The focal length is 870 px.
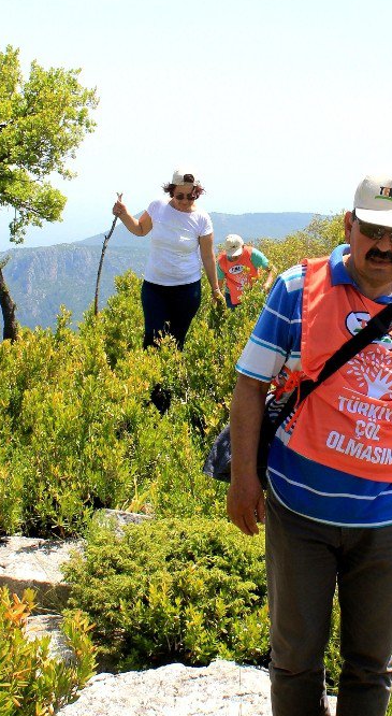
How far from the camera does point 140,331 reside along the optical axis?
9353 millimetres

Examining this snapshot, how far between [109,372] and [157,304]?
1.18 m

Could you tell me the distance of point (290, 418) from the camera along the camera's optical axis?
243 centimetres

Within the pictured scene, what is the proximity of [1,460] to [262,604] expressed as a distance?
202cm

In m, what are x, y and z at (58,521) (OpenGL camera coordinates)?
(-0.78, -0.93, -4.95)

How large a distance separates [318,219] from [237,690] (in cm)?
4133

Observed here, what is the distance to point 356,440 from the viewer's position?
2.35 meters

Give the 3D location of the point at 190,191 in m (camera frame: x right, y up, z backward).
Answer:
(-0.04, 1.34, -7.01)

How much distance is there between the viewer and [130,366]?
6.77 meters

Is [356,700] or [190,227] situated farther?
[190,227]

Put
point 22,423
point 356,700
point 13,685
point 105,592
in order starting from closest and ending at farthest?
point 13,685 < point 356,700 < point 105,592 < point 22,423

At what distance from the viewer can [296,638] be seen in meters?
2.48

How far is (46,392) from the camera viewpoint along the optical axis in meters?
6.19

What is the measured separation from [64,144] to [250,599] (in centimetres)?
3739

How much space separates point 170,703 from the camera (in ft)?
10.4

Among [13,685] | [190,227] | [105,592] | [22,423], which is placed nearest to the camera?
[13,685]

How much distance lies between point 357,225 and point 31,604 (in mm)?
1373

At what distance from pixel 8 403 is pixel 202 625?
288 centimetres

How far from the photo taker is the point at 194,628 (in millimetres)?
3531

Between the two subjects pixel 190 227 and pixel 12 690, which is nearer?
pixel 12 690

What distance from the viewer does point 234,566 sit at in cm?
392

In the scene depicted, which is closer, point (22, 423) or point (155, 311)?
point (22, 423)

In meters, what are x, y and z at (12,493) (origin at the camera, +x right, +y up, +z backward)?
(-1.03, -0.76, -4.89)
